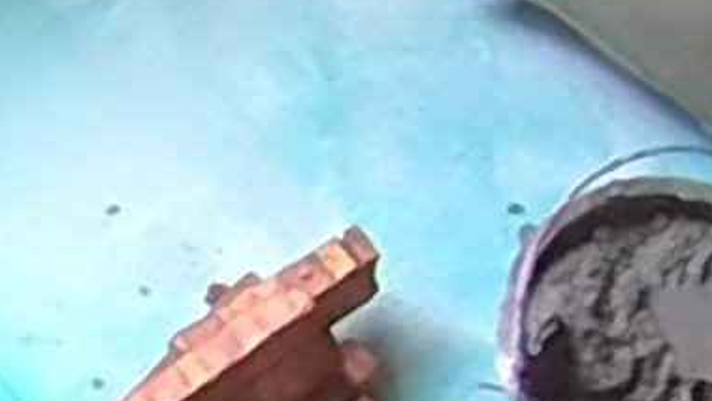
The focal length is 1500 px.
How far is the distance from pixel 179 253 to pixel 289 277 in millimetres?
247

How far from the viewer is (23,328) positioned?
161.3 cm

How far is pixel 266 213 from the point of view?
167.4cm

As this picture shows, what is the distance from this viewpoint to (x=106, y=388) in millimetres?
1577

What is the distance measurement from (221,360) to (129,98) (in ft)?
1.382

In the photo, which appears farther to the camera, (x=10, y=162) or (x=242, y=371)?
(x=10, y=162)

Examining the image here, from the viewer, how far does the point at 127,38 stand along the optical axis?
172.8 cm

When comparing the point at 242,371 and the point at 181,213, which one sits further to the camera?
the point at 181,213

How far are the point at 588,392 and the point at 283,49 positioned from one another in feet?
1.856

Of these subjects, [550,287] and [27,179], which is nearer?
[550,287]

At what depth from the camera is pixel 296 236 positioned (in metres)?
1.683

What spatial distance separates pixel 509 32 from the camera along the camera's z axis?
5.738ft

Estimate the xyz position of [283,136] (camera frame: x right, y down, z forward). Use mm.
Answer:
(-81, -72, 1679)

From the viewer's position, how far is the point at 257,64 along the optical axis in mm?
1714

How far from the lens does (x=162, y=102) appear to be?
1687mm

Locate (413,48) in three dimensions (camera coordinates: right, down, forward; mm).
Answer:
(67, -177, 1737)

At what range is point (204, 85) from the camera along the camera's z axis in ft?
5.561

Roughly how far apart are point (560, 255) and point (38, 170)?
62.8 cm

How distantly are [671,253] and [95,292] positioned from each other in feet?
2.036

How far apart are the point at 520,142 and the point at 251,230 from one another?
1.052 feet

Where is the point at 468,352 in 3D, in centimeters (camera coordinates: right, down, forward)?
(12.1, 16.5, 164.2)
